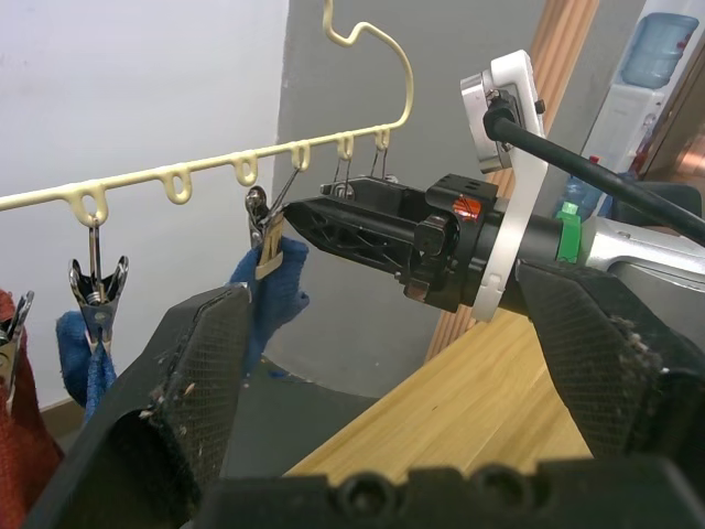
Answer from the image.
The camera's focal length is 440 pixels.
how far is point (323, 243) from point (220, 459) in real life
[centimeters] About 13.9 centimetres apart.
please estimate depth for point (598, 390)
[centimeters] 7.3 centimetres, roughly.
Depth of point (220, 459) from the viewer, in centimeters? The depth is 7.9 centimetres.
How far away from the viewer does point (666, 207) sit, in centimeters? Looks like 15.5 centimetres.
Find the distance between point (537, 256) and the camera. [centimeters] Somewhere near 18.5 centimetres.
